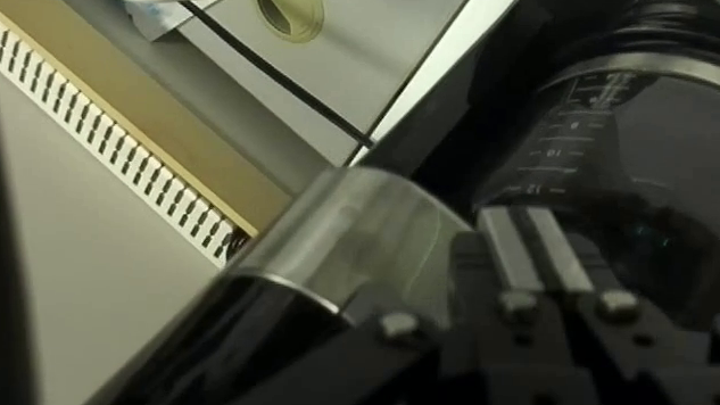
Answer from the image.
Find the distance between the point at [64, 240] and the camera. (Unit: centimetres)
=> 62.0 centimetres.
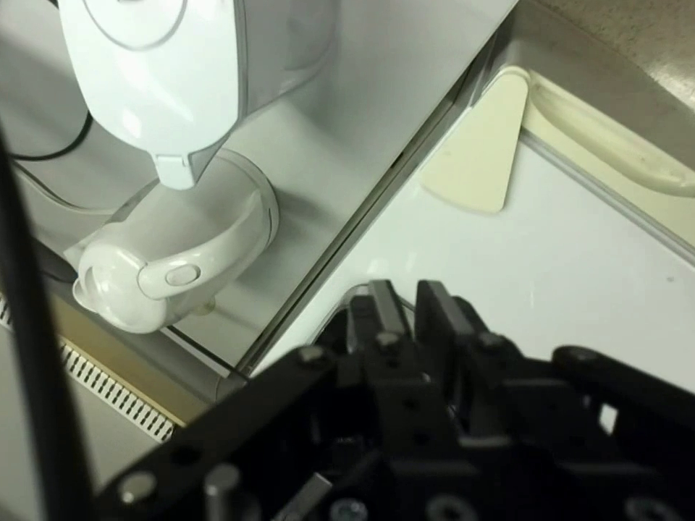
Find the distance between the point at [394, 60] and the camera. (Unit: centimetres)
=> 60.2 centimetres.
